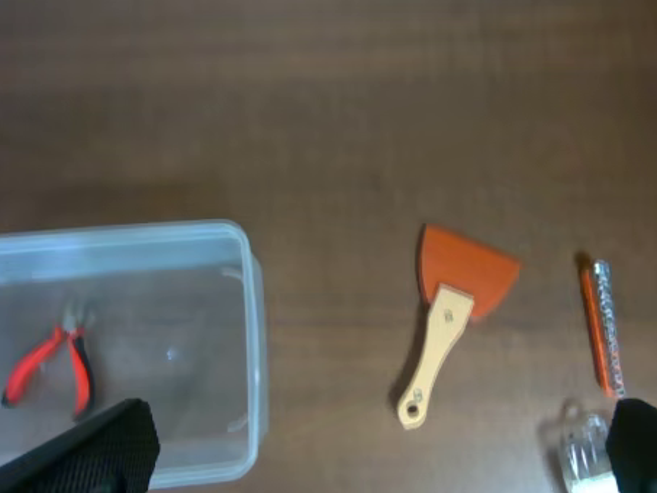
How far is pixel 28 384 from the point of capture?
0.46m

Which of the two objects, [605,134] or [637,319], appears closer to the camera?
[637,319]

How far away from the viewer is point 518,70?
48.8cm

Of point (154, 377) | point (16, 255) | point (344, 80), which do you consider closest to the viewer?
point (16, 255)

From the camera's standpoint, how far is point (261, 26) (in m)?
0.52

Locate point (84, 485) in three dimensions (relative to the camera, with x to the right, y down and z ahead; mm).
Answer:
(-39, 38, 78)

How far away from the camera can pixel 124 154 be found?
0.50 metres

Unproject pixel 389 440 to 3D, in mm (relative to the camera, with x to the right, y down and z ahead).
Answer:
(56, 175, 420)

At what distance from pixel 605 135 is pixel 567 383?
0.847ft

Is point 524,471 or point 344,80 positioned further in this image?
point 344,80

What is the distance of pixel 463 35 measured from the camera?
501 millimetres

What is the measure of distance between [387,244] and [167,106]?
10.68 inches

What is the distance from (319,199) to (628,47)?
14.92 inches

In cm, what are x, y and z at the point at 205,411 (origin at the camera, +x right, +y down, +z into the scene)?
(-11.1, 15.0, 43.9)

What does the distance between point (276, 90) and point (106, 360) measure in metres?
0.31

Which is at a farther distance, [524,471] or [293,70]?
[293,70]

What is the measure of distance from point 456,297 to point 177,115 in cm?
33.9

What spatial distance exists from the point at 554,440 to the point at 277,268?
0.30 metres

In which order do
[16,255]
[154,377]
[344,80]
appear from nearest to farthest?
1. [16,255]
2. [154,377]
3. [344,80]

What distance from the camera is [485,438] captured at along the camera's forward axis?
1.356 feet

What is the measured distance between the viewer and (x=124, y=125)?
0.51m

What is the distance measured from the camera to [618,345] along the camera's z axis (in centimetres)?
42.0

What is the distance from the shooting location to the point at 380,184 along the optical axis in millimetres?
472
